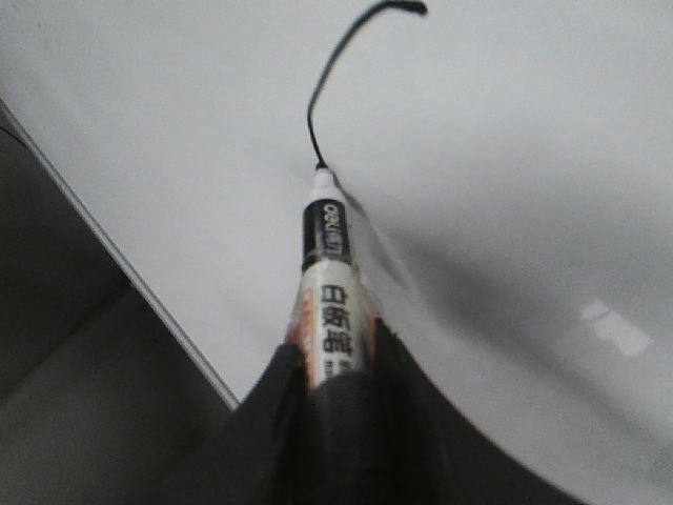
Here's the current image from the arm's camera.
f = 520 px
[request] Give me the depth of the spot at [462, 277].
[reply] It's roughly 0.161 m from the lens.
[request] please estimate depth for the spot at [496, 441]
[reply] Estimated at 0.177 m.
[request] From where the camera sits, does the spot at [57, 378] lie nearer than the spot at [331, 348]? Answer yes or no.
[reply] No
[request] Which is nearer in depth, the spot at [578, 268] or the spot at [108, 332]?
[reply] The spot at [578, 268], I think.
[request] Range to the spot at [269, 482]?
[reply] Maybe 0.066 m.
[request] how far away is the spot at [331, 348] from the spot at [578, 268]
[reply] 0.068 m or so.
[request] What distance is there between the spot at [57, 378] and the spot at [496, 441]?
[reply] I get 1.223 m.
